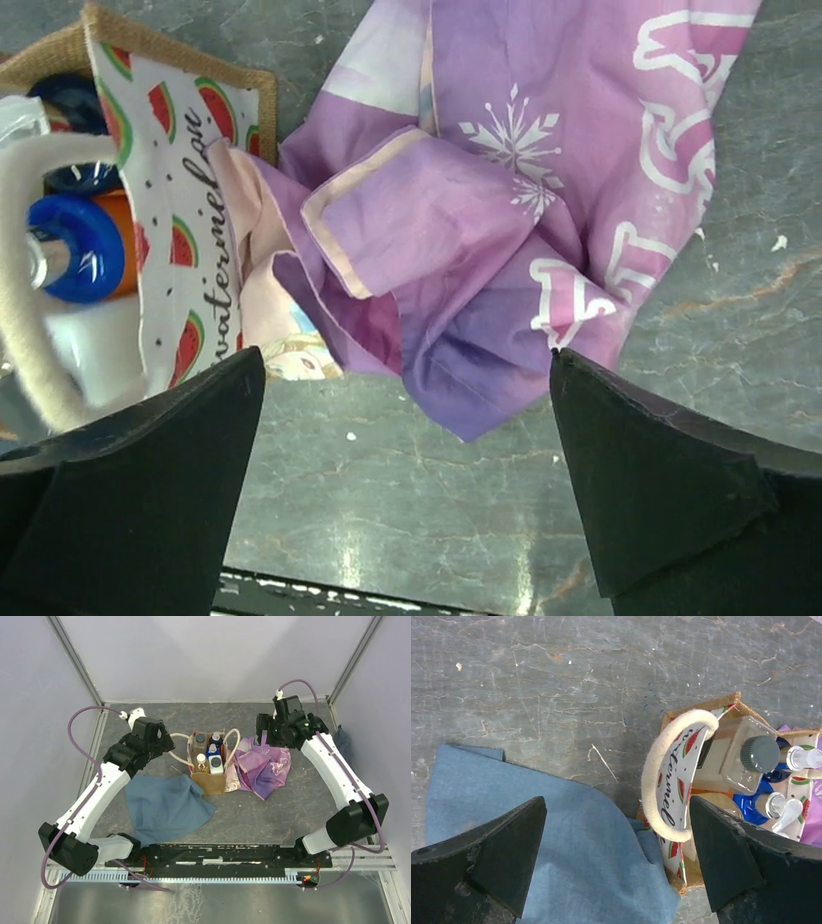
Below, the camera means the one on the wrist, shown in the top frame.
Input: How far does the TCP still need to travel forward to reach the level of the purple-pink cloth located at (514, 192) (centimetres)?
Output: The purple-pink cloth located at (514, 192): 14.3 cm.
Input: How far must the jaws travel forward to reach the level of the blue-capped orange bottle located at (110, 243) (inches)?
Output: Around 4.0 in to go.
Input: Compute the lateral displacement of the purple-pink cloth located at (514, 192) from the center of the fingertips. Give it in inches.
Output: From here, 2.3 in right.
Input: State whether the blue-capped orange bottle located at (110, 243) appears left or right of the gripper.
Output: The blue-capped orange bottle located at (110, 243)? left.
